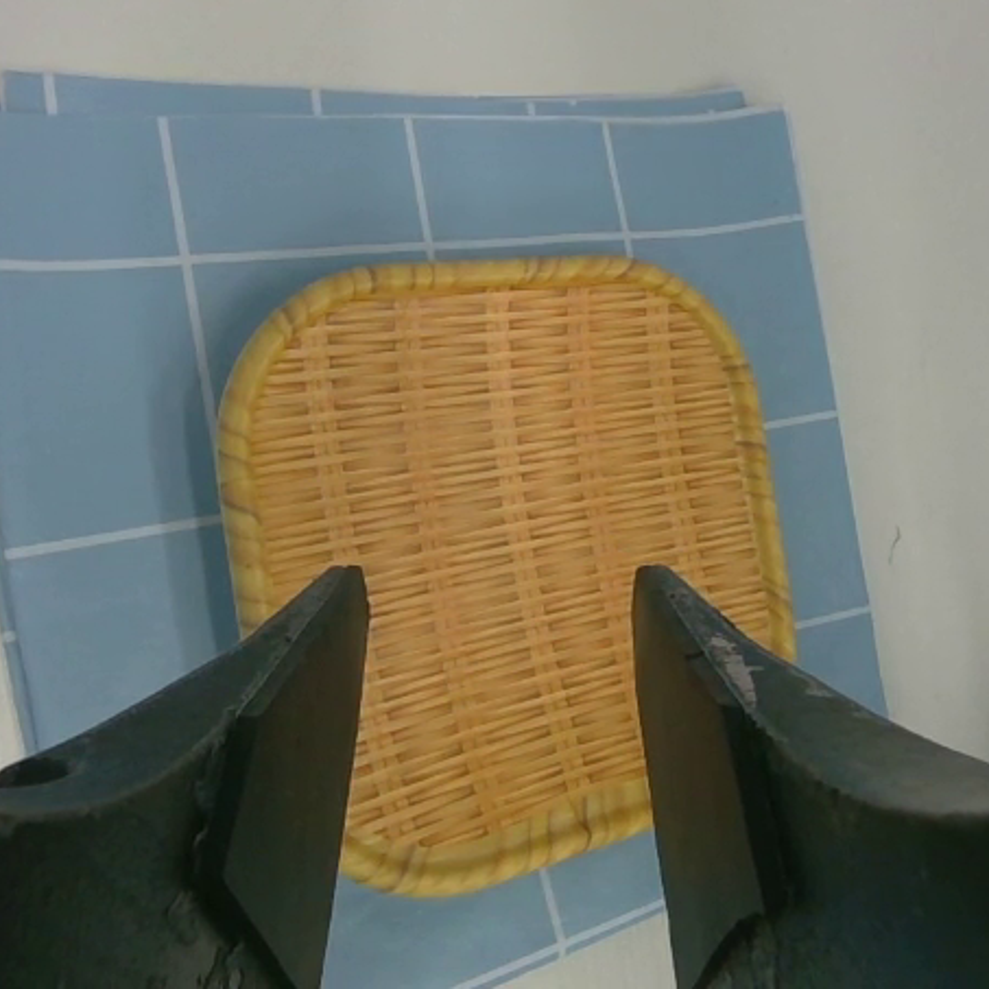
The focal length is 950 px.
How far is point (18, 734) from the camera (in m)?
0.265
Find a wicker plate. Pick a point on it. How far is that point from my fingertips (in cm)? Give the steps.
Where the fingertips would meet: pixel (498, 586), depth ≈ 14.9 cm
Wicker plate: pixel (492, 433), depth ≈ 32.5 cm
Ahead = object depth - fingertip depth = 32.5 - 14.9 = 17.6 cm
Right of the fingertips ≈ -0.4 cm
Down from the fingertips ≈ -3.0 cm
Distance = sqrt(ahead^2 + right^2 + down^2) = sqrt(17.6^2 + (-0.4)^2 + (-3.0)^2) = 17.9 cm
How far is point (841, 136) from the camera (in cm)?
42.3
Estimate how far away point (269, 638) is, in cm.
11.0
